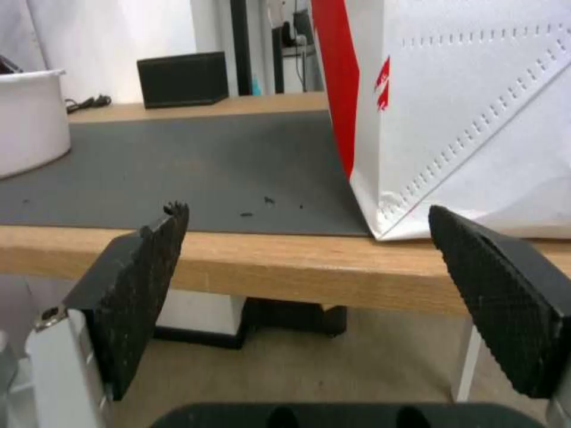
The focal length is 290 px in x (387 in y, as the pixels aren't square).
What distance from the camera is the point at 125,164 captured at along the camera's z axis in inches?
16.26

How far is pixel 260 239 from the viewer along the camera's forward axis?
24.4 cm

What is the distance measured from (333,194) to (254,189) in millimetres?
84

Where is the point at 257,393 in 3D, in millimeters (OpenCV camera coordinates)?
(-103, 483, 1034)

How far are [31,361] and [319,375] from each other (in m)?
1.102

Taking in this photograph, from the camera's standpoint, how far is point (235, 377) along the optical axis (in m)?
1.092

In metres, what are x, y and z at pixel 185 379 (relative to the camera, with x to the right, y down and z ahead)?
(-0.387, 0.475, 1.103)

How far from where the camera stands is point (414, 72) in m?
0.184

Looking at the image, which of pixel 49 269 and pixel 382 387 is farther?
pixel 382 387

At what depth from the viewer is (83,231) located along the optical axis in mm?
281

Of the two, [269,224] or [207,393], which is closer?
[269,224]

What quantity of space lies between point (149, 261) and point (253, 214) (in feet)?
0.588

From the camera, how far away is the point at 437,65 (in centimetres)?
18.1

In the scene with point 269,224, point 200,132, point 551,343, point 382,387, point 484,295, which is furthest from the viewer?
point 382,387

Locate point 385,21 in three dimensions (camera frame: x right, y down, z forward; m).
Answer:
(0.061, -0.090, 0.179)

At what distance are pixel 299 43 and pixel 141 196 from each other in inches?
76.28

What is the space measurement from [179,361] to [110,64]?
851mm

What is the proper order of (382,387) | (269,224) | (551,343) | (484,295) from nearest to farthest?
(551,343), (484,295), (269,224), (382,387)

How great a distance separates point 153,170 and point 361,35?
301 millimetres

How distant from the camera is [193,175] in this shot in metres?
0.361

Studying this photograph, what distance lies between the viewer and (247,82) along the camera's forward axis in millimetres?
988

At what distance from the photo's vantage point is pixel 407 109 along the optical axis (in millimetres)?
191

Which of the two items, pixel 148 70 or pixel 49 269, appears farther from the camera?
pixel 148 70
